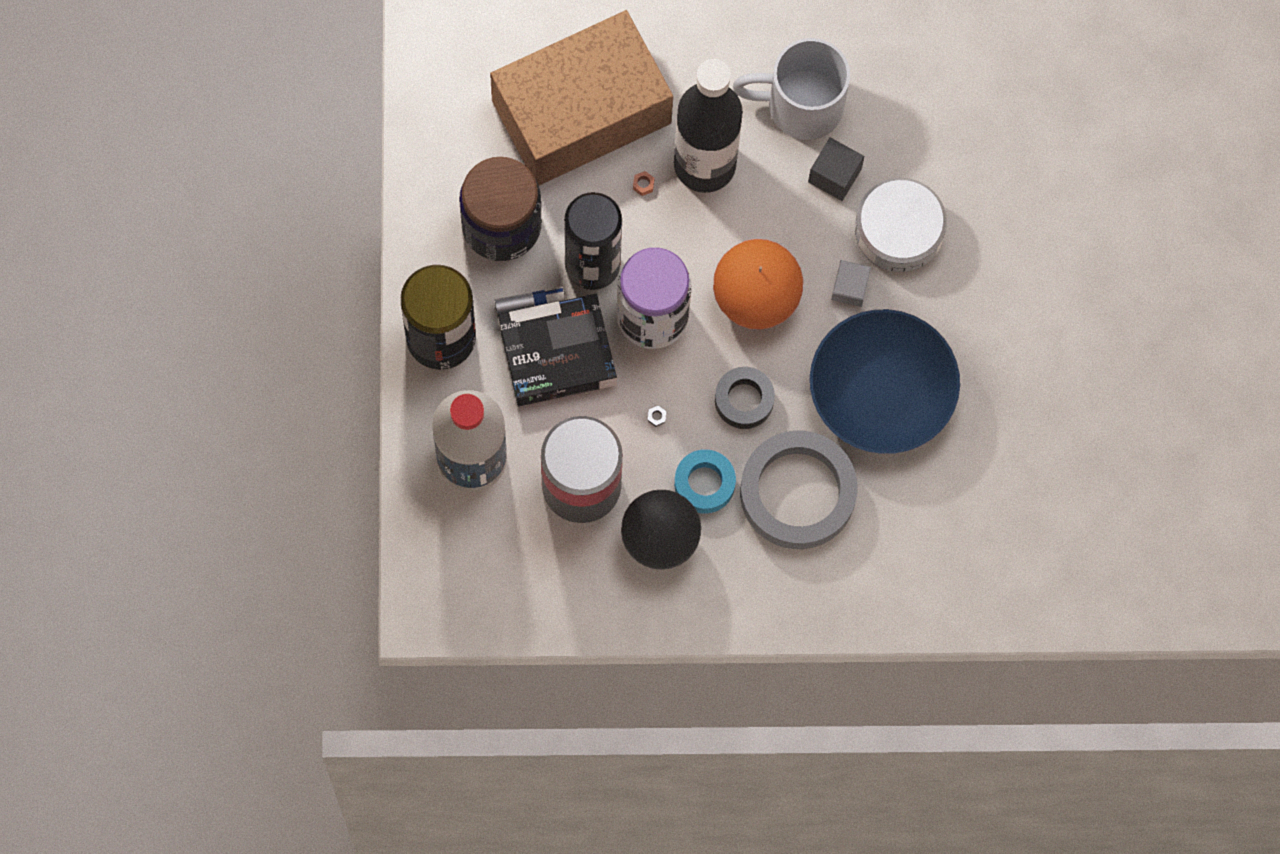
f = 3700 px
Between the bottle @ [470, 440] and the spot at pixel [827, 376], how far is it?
0.36m
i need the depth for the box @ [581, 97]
3.46m
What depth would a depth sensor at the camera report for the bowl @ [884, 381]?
3.47m
